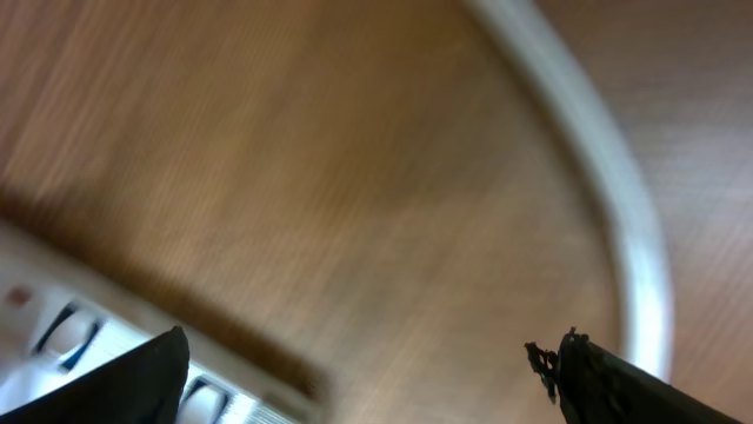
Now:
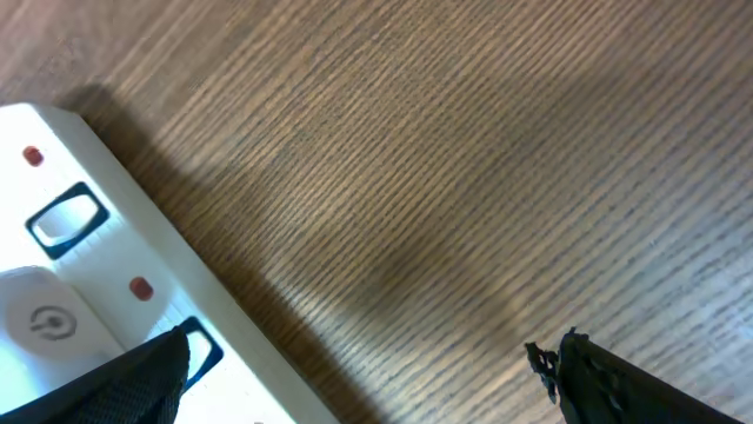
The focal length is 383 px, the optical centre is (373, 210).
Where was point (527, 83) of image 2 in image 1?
[268, 50]
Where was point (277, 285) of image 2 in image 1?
[142, 263]
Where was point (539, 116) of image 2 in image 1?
[283, 72]
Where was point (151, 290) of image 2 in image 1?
[29, 294]
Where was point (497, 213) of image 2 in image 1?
[279, 152]
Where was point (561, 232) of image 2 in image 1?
[327, 150]
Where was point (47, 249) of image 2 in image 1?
out of view
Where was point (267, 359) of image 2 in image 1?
[147, 318]
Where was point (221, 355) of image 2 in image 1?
[102, 323]
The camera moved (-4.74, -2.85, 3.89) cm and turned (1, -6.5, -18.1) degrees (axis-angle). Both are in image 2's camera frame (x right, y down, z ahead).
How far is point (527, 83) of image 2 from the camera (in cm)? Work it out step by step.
Match in image 1: (268, 50)
Lens distortion: small
Corrected for the turn = (268, 50) rotated by (-1, 6.5, 18.1) degrees = (365, 43)
Disparity in x = 365 - 527 = -162 px
Pixels from centre = 365 - 373 = -8 px
Depth = (focal length * move right - pixels from centre * move ahead) / disparity = (383 * (-4.74) - (-8) * 3.89) / (-162) = (-1815.42 - (-31.12)) / (-162) = -1784.3 / (-162) = 11.0 cm
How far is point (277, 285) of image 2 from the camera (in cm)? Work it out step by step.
Match in image 1: (142, 263)
Lens distortion: small
Corrected for the turn = (142, 263) rotated by (-1, 6.5, 18.1) degrees = (191, 203)
Disparity in x = 191 - 277 = -86 px
Pixels from centre = 191 - 373 = -182 px
Depth = (focal length * move right - pixels from centre * move ahead) / disparity = (383 * (-4.74) - (-182) * 3.89) / (-86) = (-1815.42 - (-707.98)) / (-86) = -1107.44 / (-86) = 12.9 cm
